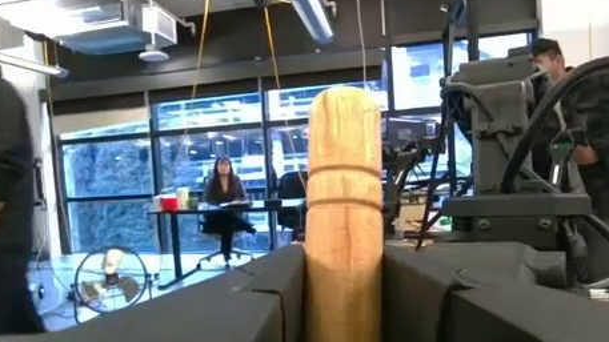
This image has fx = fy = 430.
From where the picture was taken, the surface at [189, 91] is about 476 centimeters away.
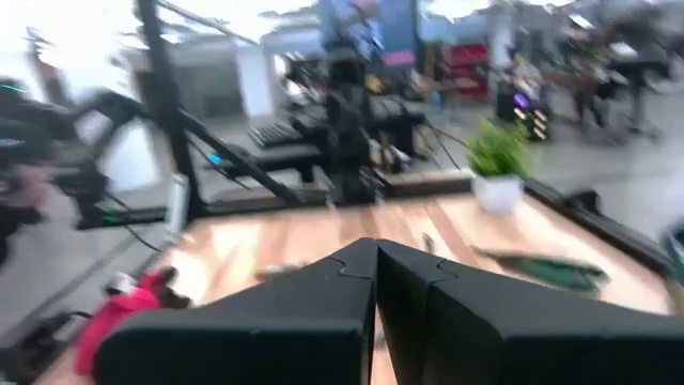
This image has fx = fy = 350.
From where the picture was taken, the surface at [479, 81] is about 478 centimeters away.
